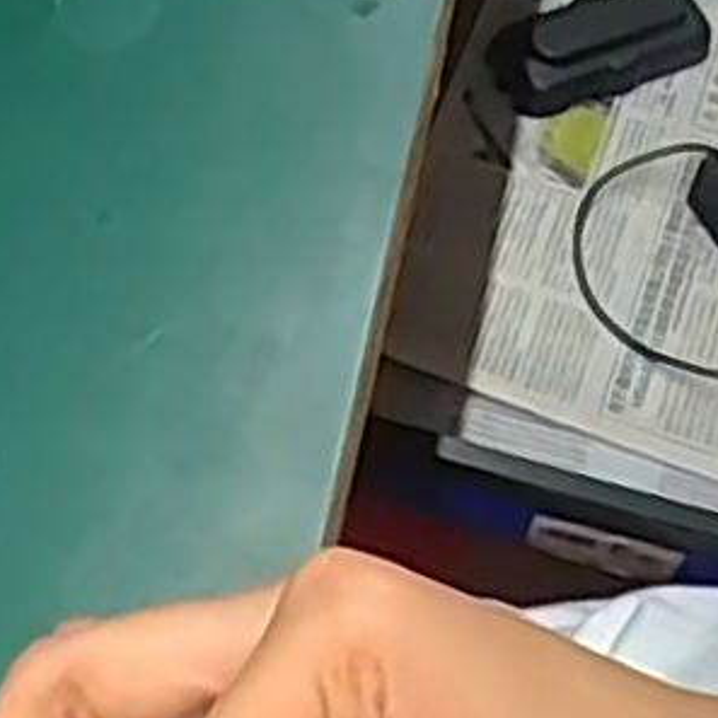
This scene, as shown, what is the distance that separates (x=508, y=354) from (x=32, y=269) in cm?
33.6

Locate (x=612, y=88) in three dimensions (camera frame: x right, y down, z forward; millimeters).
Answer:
(125, -134, 773)

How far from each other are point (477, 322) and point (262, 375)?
32.4 cm

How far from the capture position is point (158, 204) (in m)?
0.424

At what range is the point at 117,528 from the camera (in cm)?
37.6

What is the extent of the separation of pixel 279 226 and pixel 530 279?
322 millimetres

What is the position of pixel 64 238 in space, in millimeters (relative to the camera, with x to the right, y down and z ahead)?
(-80, -33, 415)

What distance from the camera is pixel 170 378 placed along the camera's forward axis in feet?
1.308

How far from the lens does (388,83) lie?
1.459 ft

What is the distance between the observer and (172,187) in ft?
1.406

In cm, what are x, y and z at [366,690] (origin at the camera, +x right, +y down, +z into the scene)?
(0.1, 4.5, 21.1)

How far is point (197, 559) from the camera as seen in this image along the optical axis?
1.213 ft

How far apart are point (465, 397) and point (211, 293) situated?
0.295 meters

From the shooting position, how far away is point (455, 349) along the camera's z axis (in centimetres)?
69.7

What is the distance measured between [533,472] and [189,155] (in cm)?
21.8

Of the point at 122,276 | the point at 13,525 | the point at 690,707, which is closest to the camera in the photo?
the point at 690,707

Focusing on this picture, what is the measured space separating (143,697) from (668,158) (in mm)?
578

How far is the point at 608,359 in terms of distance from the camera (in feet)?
2.333

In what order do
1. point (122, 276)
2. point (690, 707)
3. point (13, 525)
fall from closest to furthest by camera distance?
point (690, 707), point (13, 525), point (122, 276)

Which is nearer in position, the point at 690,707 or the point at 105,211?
the point at 690,707

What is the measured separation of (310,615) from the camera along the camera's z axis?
21.7cm

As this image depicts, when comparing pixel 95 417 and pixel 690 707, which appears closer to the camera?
pixel 690 707
